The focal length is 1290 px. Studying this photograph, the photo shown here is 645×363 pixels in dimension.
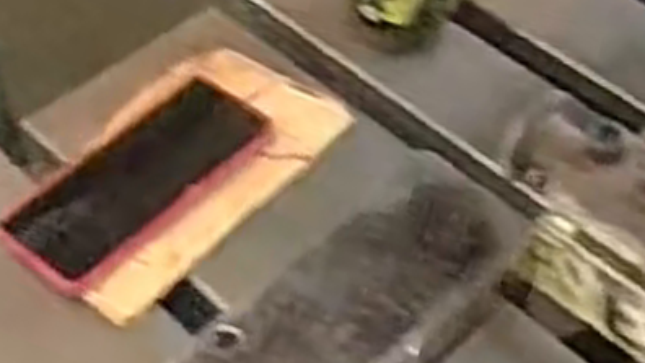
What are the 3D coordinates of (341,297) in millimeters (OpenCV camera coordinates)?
(8, 50, 565)

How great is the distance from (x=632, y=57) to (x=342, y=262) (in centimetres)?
36.4

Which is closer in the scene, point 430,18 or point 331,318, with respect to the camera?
point 331,318

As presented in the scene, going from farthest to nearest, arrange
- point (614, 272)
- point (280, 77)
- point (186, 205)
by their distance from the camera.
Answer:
point (280, 77)
point (186, 205)
point (614, 272)

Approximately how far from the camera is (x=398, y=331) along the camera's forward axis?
533 mm

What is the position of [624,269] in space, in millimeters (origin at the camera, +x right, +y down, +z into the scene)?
(130, 38, 553)

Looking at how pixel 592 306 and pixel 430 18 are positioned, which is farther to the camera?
pixel 430 18

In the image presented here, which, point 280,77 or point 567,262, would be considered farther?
point 280,77

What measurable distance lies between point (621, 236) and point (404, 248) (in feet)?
0.309

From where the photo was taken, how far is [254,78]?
82.3cm

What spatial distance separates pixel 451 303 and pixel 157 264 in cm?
22.7

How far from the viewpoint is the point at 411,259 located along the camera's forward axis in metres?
0.574

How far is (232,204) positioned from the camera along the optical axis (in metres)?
0.757

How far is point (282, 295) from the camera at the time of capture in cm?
56.5

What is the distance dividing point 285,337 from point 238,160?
22.5cm

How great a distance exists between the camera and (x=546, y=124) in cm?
56.7

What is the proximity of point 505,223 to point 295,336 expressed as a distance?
0.108 metres

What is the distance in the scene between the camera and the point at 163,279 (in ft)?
2.405

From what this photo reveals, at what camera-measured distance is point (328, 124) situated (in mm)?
798

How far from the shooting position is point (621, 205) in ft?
1.797

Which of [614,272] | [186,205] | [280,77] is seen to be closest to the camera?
[614,272]

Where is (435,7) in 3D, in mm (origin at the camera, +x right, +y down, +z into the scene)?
(73, -112, 824)
